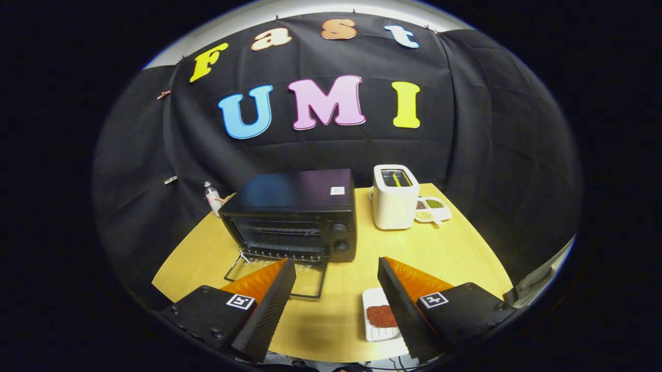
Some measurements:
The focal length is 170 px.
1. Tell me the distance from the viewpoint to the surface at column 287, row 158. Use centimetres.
83.0
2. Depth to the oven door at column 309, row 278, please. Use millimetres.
358
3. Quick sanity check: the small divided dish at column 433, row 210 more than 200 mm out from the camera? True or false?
true
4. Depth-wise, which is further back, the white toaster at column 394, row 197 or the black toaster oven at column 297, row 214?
white toaster
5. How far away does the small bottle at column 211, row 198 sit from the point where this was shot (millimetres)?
576
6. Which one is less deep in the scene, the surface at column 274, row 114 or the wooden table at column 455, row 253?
wooden table at column 455, row 253
